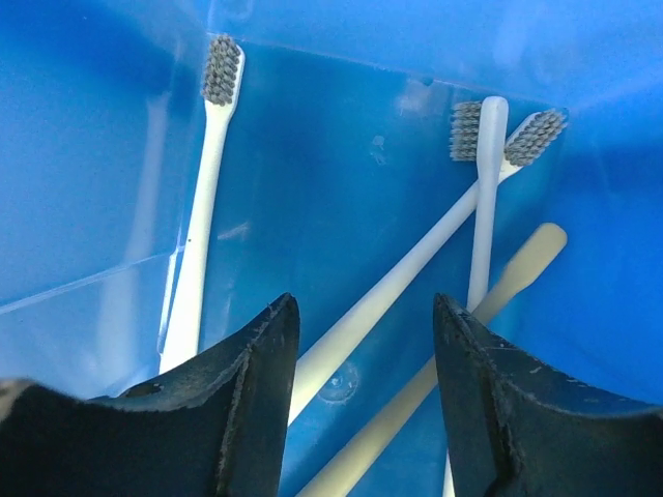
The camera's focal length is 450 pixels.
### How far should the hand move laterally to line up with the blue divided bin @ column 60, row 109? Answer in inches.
Left by 3 inches

